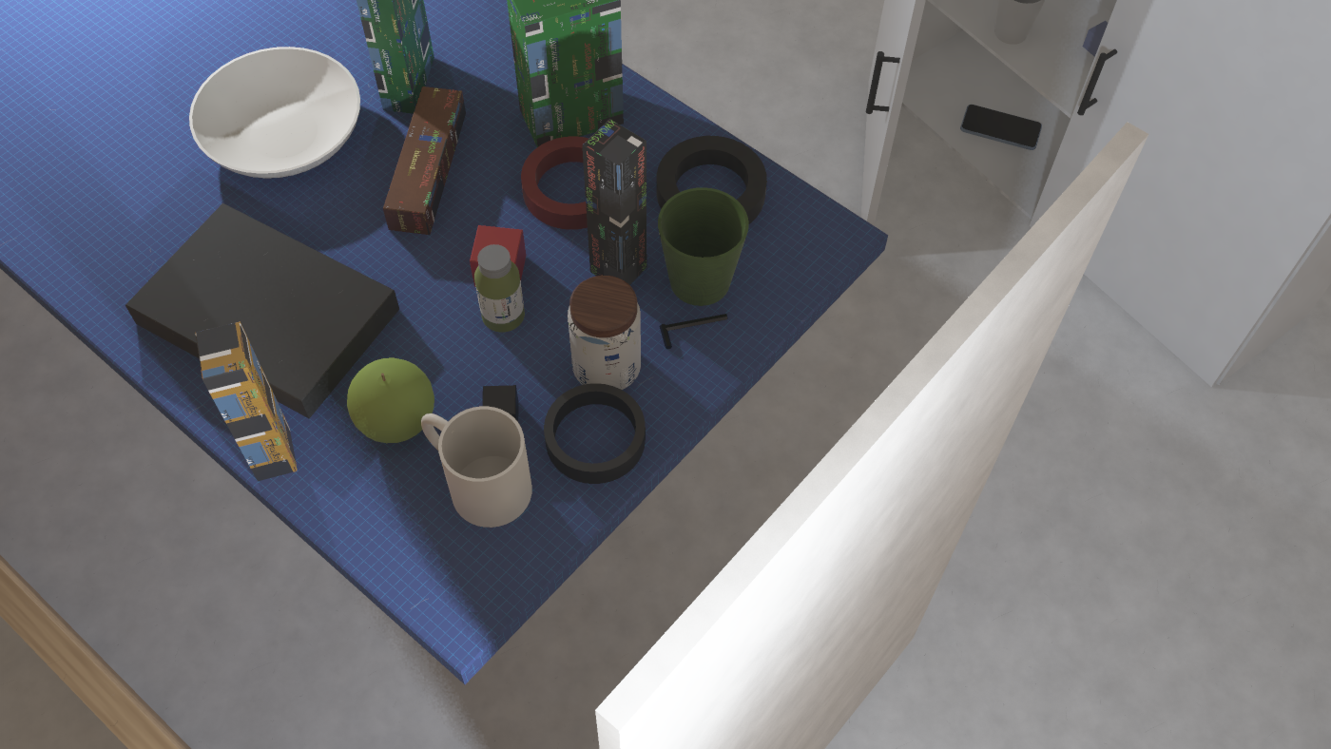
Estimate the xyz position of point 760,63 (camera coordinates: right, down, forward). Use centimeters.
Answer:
(18.7, -61.7, 268.0)

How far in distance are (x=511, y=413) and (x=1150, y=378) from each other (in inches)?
56.60

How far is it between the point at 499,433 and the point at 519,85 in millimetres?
420

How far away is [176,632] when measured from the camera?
6.735 feet

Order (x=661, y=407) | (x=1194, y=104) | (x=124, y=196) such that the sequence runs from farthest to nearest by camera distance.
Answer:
(x=1194, y=104), (x=124, y=196), (x=661, y=407)

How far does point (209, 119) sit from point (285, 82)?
94 mm

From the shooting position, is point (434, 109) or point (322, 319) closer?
point (322, 319)

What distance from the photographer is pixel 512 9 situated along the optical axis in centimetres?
132.8

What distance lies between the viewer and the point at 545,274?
4.473ft

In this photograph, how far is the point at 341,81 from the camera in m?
1.458

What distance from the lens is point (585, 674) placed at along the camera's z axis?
6.644ft

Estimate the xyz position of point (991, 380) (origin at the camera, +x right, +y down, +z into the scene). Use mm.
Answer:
(285, 5, 1185)

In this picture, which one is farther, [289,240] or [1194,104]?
[1194,104]

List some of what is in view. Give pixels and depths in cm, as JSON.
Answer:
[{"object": "jar", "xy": [605, 332], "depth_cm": 119.9}, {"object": "box", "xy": [425, 161], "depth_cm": 139.2}]

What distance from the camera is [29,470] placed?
7.199ft

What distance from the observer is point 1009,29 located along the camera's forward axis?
7.541 ft

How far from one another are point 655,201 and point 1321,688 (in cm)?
133.6

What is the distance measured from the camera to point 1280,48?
71.46 inches
